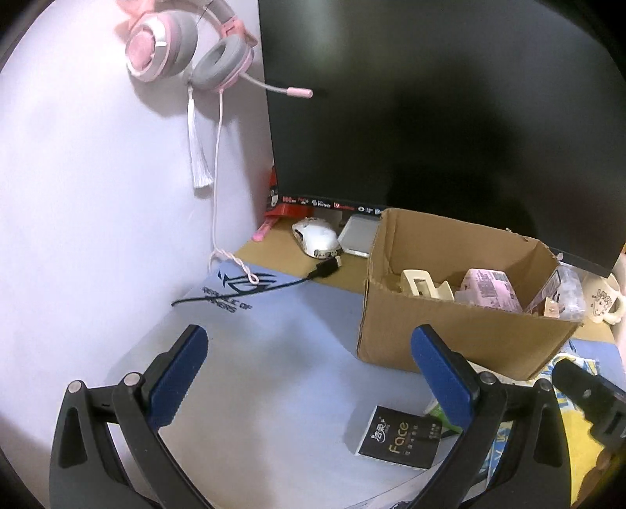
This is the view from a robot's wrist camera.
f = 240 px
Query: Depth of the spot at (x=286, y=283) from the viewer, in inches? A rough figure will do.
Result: About 13in.
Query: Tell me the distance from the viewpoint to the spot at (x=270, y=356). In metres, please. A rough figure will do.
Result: Estimated at 0.24m.
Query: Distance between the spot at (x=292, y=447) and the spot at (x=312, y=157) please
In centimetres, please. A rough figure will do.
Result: I get 32cm.
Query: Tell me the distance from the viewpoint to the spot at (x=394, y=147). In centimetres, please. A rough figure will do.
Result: 25cm.
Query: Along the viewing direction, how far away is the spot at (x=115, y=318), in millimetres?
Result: About 242mm.
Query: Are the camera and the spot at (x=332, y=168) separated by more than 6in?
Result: yes
